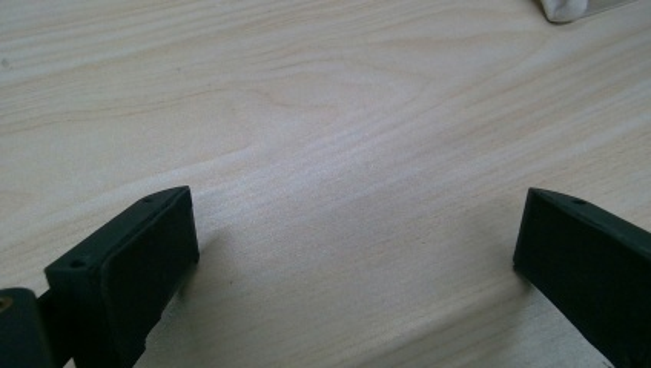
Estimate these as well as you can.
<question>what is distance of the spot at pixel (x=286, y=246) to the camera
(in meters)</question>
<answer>~0.104 meters.</answer>
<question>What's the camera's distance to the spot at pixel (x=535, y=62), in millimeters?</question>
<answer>~135 millimeters.</answer>
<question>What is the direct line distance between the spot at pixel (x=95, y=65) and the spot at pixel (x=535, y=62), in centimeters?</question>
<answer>~17.9 centimeters.</answer>
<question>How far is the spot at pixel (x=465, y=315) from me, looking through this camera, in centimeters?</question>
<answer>~9.6 centimeters.</answer>
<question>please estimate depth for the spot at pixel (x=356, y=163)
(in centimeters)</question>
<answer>~11.6 centimeters.</answer>
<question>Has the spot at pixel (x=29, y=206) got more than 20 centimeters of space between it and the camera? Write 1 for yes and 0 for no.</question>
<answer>0</answer>
